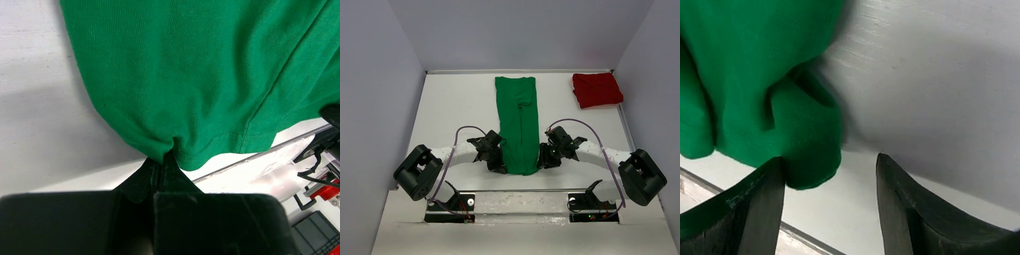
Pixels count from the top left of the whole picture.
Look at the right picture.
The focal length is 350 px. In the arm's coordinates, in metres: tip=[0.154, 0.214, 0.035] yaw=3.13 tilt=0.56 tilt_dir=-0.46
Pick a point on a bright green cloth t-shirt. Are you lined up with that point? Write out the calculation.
Bright green cloth t-shirt: at (718, 19)
Spot straight below the gripper: (830, 162)
Offset right in the image: about -0.046 m
Offset up in the image: about 0.056 m
Image right, in the arm's axes = (cos(yaw), sin(yaw)) = (cos(3.13), sin(3.13)) = (-1.000, 0.012)
Image up, in the arm's axes = (-sin(yaw), cos(yaw)) = (-0.012, -1.000)
Move = offset right * image right + offset up * image up = -0.046 * (-1.000, 0.012) + 0.056 * (-0.012, -1.000) = (0.045, -0.057) m
New position = tip + move = (0.154, 0.214) + (0.045, -0.057) = (0.199, 0.157) m
Distance to move = sqrt(0.045^2 + (-0.057)^2) = 0.073 m
Lined up (within 0.02 m)? 0.073 >= 0.02, so no
